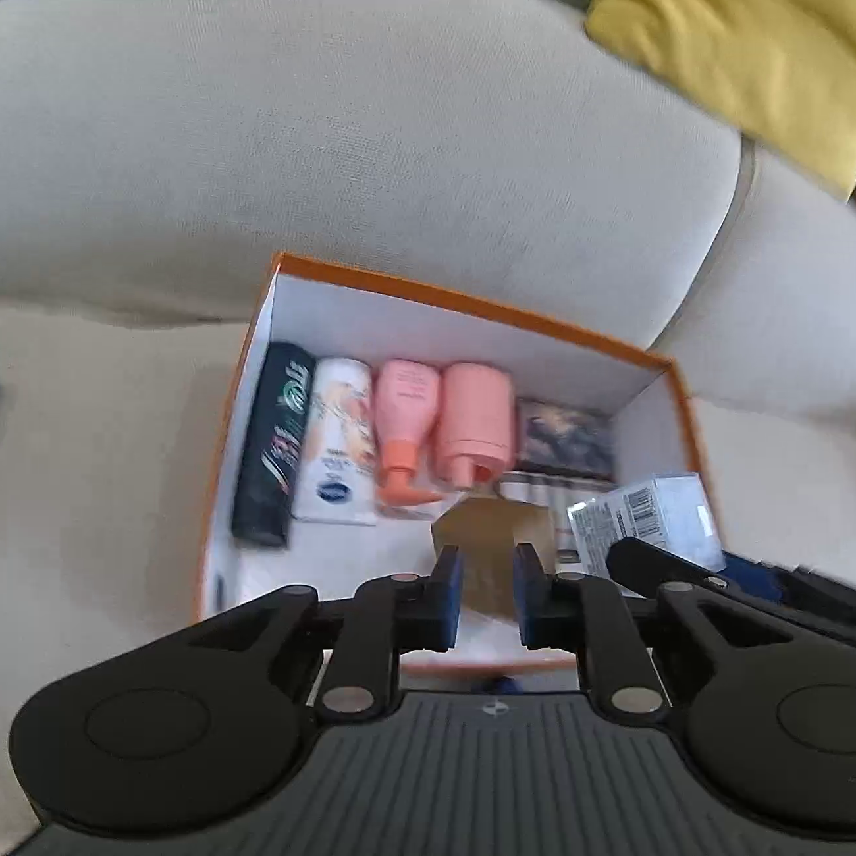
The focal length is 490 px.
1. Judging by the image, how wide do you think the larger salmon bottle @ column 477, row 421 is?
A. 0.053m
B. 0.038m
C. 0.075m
A
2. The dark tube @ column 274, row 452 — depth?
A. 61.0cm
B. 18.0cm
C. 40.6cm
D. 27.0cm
D
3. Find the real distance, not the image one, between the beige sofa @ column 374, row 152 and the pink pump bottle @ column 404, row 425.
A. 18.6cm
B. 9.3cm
A
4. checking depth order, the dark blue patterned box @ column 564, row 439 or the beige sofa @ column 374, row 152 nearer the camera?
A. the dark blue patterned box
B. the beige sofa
B
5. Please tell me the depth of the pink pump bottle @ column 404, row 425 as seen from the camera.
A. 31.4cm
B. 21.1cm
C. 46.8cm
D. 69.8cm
A
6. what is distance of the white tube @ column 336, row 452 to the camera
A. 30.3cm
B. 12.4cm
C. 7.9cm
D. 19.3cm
A
